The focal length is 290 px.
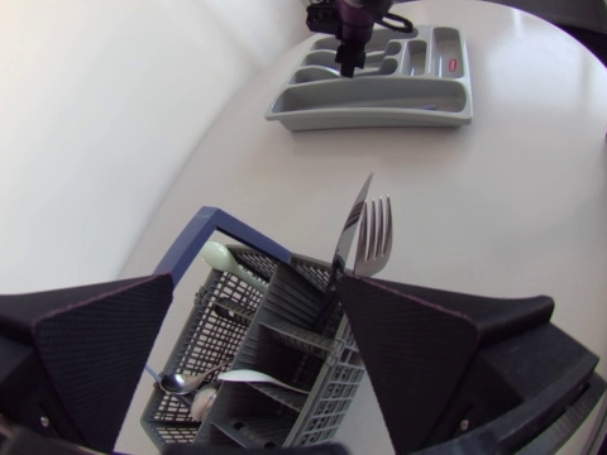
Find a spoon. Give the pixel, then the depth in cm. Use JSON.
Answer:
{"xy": [183, 378], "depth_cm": 22.8}

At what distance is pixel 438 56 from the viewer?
42.4cm

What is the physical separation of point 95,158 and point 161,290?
1.976 ft

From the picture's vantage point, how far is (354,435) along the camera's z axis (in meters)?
0.234

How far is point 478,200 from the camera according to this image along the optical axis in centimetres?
29.7

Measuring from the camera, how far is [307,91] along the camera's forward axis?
1.637 feet

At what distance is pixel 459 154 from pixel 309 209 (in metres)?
0.229

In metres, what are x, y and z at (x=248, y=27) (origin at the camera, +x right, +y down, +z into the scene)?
(-0.158, -0.665, 0.773)

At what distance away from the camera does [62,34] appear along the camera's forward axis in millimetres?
351

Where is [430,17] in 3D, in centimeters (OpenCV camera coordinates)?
(34.3, -49.9, 51.8)

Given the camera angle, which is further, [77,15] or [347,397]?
[77,15]

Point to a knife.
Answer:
(349, 228)

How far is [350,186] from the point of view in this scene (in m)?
0.400

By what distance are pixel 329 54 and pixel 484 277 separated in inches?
20.50

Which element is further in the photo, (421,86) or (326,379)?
(421,86)

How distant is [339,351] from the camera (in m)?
0.181

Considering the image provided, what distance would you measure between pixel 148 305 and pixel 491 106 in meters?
0.472

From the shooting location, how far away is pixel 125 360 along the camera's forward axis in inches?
2.66

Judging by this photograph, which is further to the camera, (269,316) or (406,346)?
(269,316)
